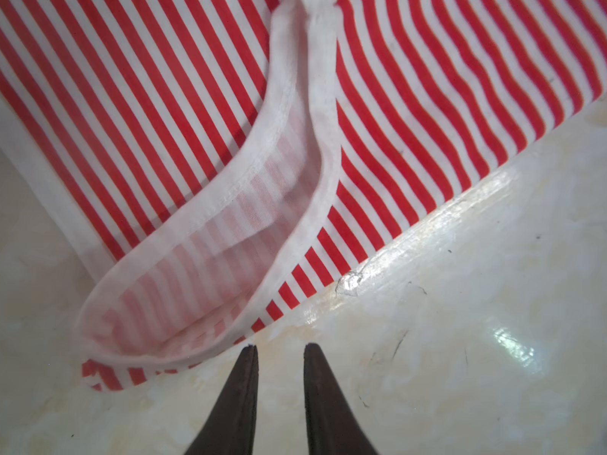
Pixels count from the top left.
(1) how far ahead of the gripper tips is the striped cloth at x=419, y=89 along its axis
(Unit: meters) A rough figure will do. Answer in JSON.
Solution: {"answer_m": 0.06}
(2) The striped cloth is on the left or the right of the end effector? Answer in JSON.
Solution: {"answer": "right"}
